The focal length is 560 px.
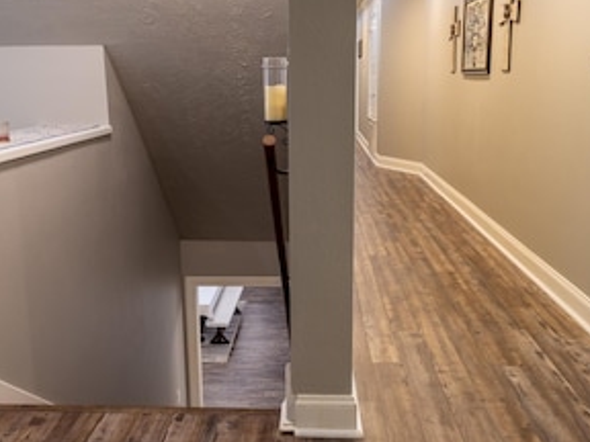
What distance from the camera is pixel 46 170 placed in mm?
2595

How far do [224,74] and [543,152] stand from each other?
189cm

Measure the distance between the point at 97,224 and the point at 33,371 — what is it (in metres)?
0.96

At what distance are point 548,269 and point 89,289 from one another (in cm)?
255

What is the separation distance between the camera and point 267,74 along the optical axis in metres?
2.08

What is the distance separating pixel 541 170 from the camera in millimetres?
3128

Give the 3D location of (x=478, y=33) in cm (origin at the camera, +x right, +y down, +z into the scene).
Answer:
(136, -140, 408)

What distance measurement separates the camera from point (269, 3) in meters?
2.89

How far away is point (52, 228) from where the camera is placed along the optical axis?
8.83 ft

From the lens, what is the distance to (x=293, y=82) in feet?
5.49

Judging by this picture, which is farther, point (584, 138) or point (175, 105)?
point (175, 105)

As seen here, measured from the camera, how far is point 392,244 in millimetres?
4000

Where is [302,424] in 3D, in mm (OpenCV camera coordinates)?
(23, 668, 1921)

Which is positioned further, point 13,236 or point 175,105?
point 175,105

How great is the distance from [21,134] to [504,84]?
9.55 feet

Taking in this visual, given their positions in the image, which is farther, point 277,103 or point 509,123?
point 509,123

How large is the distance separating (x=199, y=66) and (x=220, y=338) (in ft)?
17.7

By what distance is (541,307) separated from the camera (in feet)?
9.58

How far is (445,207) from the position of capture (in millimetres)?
5019

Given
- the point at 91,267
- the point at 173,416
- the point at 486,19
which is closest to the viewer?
the point at 173,416

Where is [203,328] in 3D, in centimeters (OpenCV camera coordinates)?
(-128, 147, 799)

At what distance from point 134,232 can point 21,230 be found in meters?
1.54

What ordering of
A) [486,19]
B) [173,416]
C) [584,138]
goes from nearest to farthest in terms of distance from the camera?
1. [173,416]
2. [584,138]
3. [486,19]
